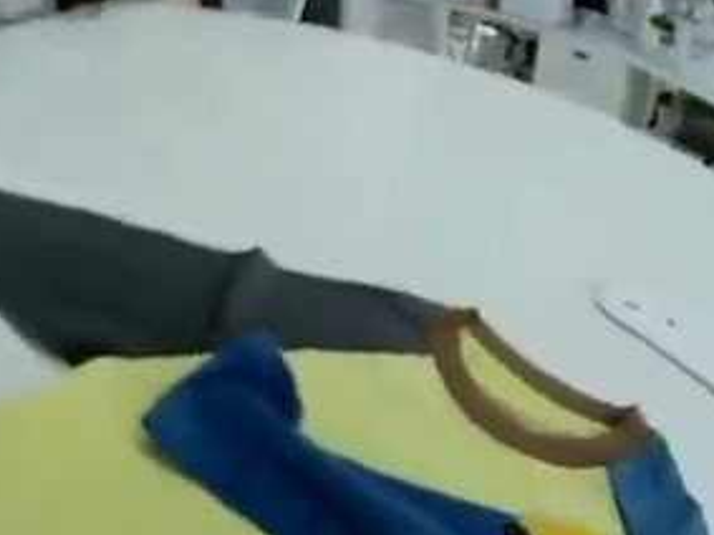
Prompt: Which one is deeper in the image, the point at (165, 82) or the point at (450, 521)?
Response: the point at (165, 82)

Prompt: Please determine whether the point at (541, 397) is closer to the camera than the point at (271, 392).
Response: nope

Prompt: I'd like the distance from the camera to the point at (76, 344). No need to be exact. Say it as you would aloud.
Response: twenty-six centimetres

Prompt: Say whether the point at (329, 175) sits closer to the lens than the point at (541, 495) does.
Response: nope

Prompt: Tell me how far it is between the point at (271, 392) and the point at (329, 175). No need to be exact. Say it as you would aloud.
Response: twenty-eight centimetres

